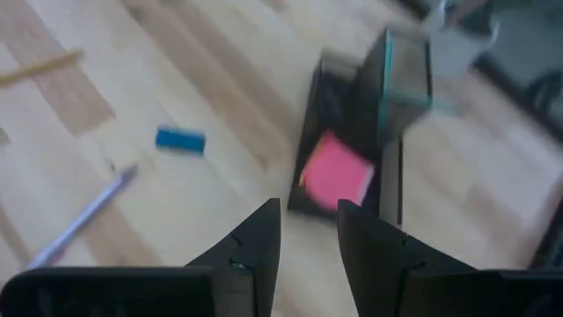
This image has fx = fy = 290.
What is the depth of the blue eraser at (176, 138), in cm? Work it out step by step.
Real span ≈ 5.0 cm
Opposite edges: (156, 135), (204, 143)
Span in pixels = √((204 − 156)² + (143 − 135)²) = 49 px
Distance = focal length × real span / span in pixels = 290 × 5.0 / 49 = 29.6 cm
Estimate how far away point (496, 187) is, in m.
0.383
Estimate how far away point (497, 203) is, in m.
0.373
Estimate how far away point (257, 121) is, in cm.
34.2
